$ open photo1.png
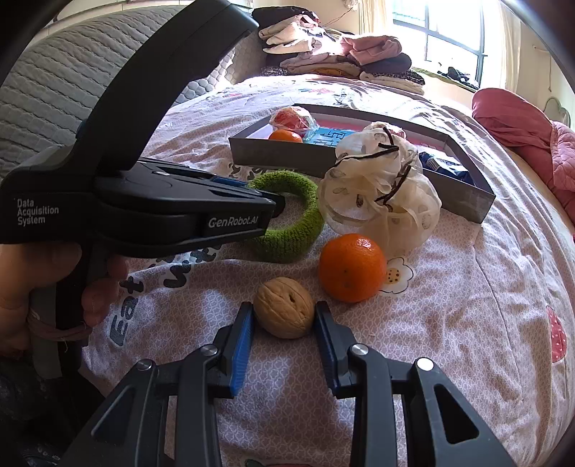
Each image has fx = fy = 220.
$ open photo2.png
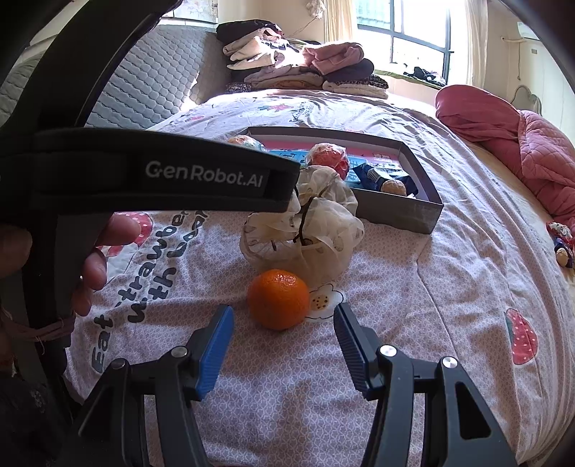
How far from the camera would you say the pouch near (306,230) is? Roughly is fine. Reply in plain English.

The distance between the lens and the pouch near (306,230) is 14 centimetres.

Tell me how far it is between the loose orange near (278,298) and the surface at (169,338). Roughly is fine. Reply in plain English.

Straight-line distance, the loose orange near (278,298) to the surface at (169,338): 9 centimetres.

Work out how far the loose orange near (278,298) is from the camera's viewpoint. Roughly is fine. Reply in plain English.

The image puts the loose orange near (278,298) at a depth of 13 centimetres.

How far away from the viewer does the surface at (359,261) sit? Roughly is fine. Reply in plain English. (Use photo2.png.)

The depth of the surface at (359,261) is 17 centimetres.

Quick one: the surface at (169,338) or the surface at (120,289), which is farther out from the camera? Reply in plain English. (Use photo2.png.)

Looking at the surface at (120,289) and the surface at (169,338), the one further back is the surface at (120,289).

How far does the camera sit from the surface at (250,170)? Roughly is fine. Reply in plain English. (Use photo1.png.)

The surface at (250,170) sits 22 centimetres from the camera.

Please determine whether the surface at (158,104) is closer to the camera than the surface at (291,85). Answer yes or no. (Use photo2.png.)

Yes.

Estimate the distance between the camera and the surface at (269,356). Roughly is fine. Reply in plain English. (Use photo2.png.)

The depth at the surface at (269,356) is 13 centimetres.

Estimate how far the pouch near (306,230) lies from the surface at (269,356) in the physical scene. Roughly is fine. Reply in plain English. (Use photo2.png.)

The distance separating the surface at (269,356) and the pouch near (306,230) is roughly 9 centimetres.

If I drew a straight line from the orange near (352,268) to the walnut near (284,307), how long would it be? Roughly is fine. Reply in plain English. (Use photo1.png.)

Straight-line distance, the orange near (352,268) to the walnut near (284,307): 4 centimetres.

